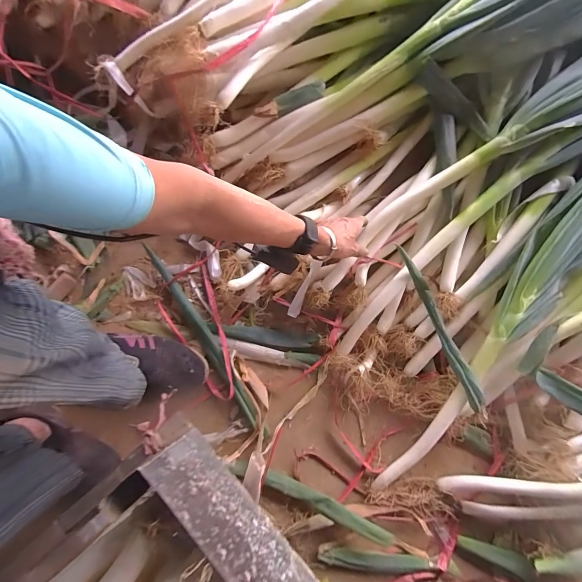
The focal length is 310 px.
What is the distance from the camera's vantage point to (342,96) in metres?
0.562

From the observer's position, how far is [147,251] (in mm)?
637

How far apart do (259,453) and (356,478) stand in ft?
0.600

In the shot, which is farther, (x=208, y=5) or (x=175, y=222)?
(x=208, y=5)

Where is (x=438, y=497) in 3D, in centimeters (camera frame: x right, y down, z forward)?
(26.1, 36.4, 54.9)

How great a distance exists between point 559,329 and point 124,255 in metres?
0.820

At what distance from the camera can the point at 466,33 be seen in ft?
1.628

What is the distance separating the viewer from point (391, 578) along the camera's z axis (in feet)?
1.755

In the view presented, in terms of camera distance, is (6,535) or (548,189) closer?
(6,535)

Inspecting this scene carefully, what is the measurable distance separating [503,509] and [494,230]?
0.489m

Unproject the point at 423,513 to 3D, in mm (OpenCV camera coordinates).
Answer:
(233, 391, 546)

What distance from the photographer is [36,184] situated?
0.188 meters

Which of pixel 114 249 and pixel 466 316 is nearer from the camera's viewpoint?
pixel 466 316

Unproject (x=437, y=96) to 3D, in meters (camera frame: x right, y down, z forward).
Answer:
(0.257, -0.340, 0.549)

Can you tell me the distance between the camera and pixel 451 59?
51.8 cm

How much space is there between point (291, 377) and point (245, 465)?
17.6cm

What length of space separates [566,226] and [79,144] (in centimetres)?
65.3

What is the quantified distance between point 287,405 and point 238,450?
0.118 m

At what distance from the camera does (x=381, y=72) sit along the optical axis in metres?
0.543

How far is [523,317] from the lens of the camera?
0.518 m

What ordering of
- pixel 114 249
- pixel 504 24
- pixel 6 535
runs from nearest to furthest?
pixel 6 535
pixel 504 24
pixel 114 249

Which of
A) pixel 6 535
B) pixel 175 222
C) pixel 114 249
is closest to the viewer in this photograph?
pixel 175 222

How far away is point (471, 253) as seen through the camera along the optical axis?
0.575 metres
